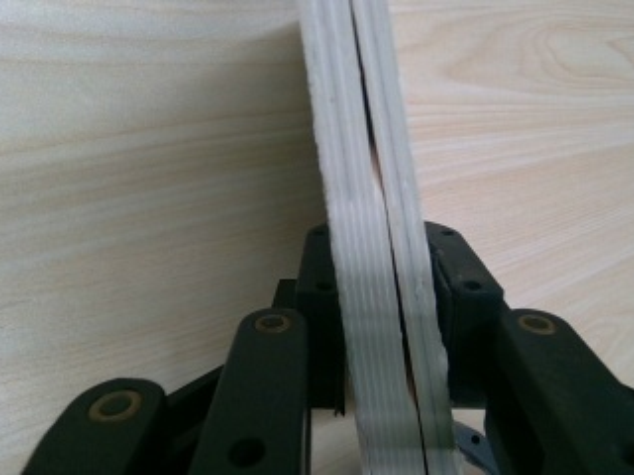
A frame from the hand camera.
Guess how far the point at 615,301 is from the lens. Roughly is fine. 29 cm
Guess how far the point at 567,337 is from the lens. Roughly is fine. 7 cm
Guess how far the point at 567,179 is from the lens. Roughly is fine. 26 cm
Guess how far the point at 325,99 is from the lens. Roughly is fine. 8 cm
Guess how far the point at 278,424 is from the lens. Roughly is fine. 5 cm
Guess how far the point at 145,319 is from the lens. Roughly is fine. 15 cm
